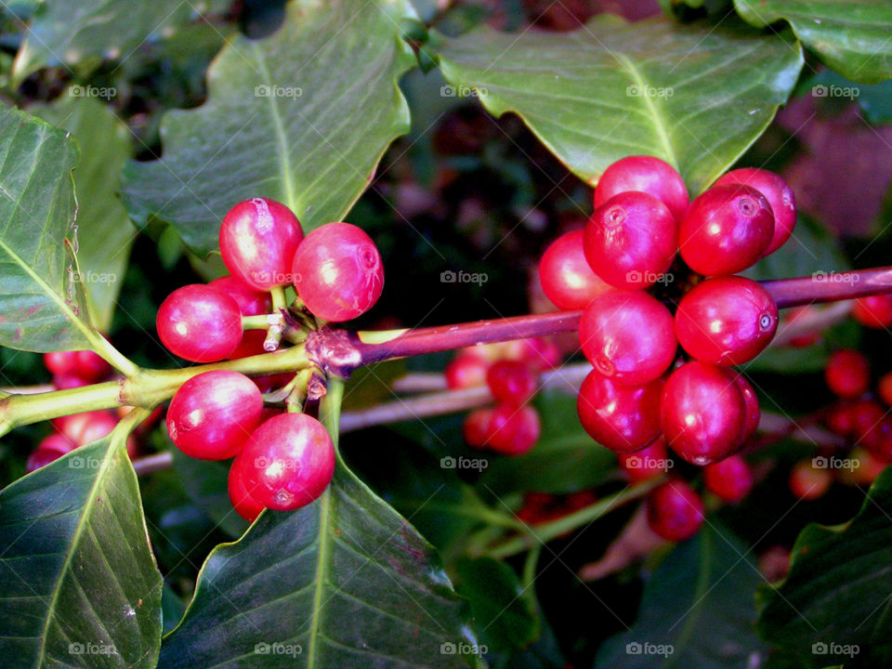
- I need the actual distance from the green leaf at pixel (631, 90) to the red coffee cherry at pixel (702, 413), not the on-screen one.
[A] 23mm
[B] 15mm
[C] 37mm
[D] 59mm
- D
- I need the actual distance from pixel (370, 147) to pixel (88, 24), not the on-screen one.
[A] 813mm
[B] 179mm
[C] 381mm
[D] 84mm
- D
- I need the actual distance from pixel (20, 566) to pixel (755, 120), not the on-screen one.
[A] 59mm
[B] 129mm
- B
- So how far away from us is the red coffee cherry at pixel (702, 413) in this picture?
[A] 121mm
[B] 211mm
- A
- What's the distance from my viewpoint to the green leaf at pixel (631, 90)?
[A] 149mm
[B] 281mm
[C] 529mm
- A
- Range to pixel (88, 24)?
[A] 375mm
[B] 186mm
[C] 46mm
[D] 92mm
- B
